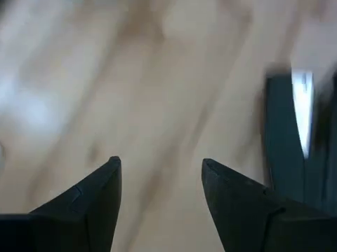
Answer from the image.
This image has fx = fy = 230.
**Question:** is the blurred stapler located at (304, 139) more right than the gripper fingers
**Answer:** yes

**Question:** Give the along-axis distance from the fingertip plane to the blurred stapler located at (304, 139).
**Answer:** approximately 4.6 cm

